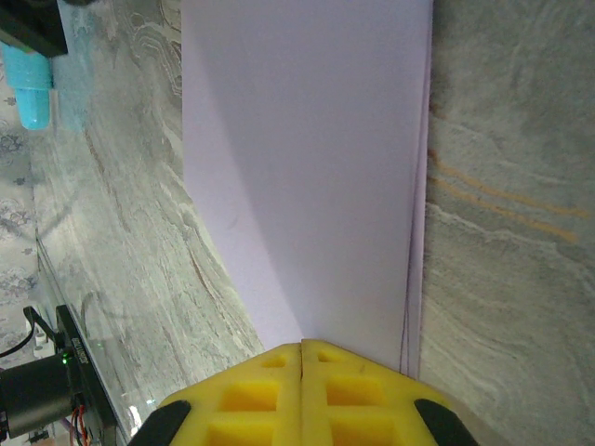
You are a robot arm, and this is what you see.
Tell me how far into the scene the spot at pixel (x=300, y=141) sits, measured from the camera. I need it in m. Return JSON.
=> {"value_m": 0.088}
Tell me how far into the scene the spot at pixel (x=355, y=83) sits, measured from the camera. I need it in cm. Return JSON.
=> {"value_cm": 7.4}
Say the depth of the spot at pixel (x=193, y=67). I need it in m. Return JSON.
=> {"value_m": 0.125}
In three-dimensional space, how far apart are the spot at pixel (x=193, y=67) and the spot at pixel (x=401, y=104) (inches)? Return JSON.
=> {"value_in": 3.4}
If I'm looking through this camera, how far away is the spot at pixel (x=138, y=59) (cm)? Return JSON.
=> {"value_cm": 16.6}
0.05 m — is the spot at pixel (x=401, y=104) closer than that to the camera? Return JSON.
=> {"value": false}
